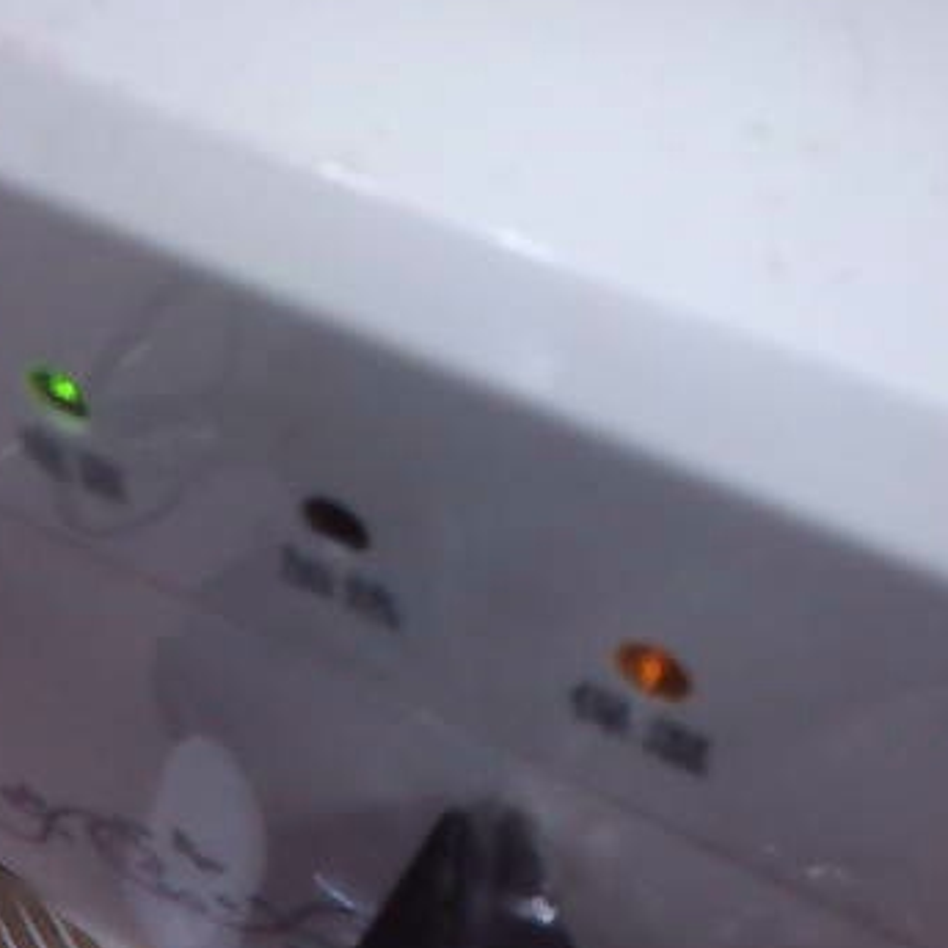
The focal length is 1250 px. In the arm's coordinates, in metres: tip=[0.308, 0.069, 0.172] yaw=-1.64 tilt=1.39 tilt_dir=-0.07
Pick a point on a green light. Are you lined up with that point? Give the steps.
Green light: pixel (59, 389)
Spot straight below the gripper: (473, 811)
Gap right in the image ≈ -0.032 m
Gap up in the image ≈ 0.018 m
Image right, in the arm's axes = (cos(yaw), sin(yaw)) = (cos(-1.64), sin(-1.64)) = (-0.069, -0.998)
Image up, in the arm's axes = (-sin(yaw), cos(yaw)) = (0.998, -0.069)
Move = gap right × image right + gap up × image up = -0.032 × (-0.069, -0.998) + 0.018 × (0.998, -0.069) = (0.020, 0.031) m
Target = tip + move = (0.308, 0.069) + (0.020, 0.031) = (0.328, 0.100) m
Length of the move = √(0.020² + 0.031²) = 0.037 m
Lined up (within 0.02 m)? 0.037 ≥ 0.02, so no
